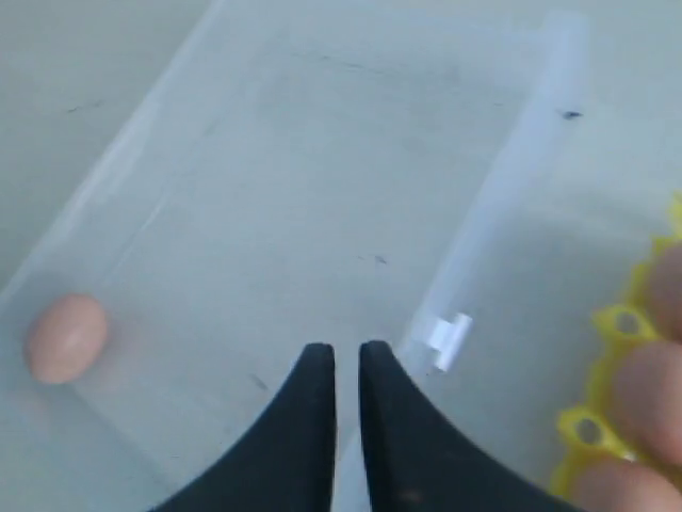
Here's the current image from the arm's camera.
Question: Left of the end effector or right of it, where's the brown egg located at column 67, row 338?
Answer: left

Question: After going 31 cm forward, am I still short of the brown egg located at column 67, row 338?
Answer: no

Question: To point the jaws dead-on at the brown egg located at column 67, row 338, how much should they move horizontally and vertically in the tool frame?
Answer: 15.7 cm to the left / 8.9 cm down

